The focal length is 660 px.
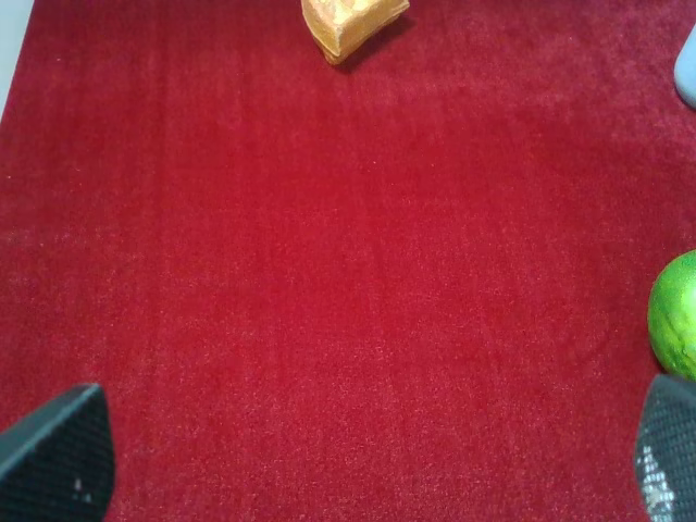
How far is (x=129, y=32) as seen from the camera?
0.447 meters

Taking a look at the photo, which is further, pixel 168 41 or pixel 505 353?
pixel 168 41

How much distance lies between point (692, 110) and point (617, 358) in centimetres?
18.1

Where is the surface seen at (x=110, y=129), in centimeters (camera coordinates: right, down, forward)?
(-14.1, -7.5, 39.8)

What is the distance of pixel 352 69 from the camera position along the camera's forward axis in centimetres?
42.5

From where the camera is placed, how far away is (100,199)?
0.370 metres

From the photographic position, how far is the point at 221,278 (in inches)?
13.45

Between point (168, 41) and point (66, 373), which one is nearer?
point (66, 373)

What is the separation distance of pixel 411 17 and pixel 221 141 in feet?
0.528

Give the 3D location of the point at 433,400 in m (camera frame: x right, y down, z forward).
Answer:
(0.040, 0.067, 0.305)

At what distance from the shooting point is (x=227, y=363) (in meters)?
0.316

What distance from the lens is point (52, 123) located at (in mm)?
401

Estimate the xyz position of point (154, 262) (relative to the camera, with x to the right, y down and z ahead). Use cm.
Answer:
(-10.0, 0.3, 34.7)

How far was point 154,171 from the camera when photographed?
1.248 ft

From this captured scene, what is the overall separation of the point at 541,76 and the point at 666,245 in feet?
0.448

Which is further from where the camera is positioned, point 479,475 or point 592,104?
point 592,104

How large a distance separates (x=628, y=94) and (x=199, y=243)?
0.275 metres

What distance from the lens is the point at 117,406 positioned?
305 mm

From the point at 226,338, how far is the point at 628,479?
19.1cm

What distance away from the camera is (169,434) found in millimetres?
297

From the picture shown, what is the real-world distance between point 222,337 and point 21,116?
200 mm
